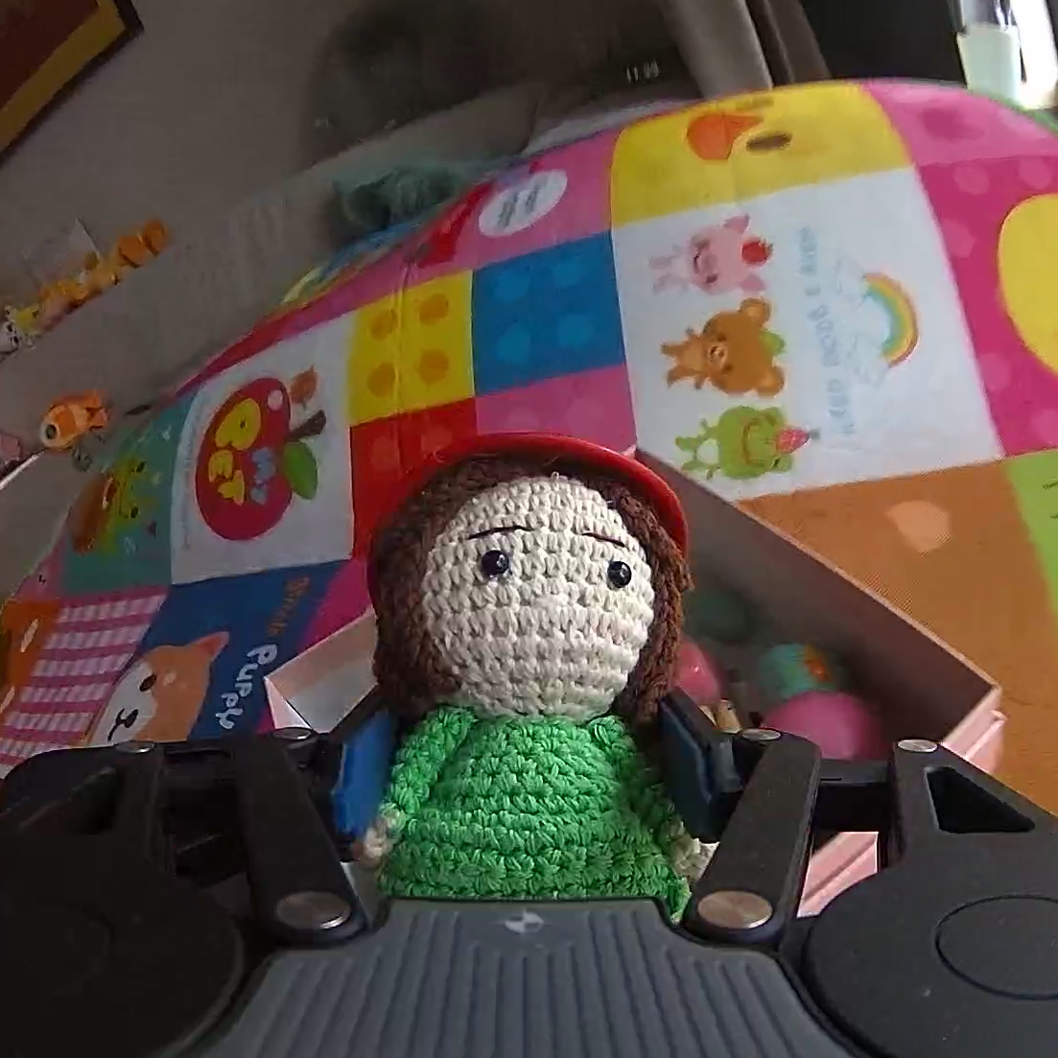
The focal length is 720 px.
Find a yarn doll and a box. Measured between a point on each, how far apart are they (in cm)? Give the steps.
Yarn doll: at (531, 577), depth ≈ 11.8 cm
Box: at (926, 690), depth ≈ 18.8 cm
Gap in the image plane ≈ 12.7 cm
Depth gap = 18.8 − 11.8 = 7.0 cm
Distance = √(gap in the image plane² + depth gap²) = √(12.7² + 7.0²) = 14.5 cm
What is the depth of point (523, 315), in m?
0.443
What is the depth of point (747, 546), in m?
0.261
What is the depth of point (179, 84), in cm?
119.5
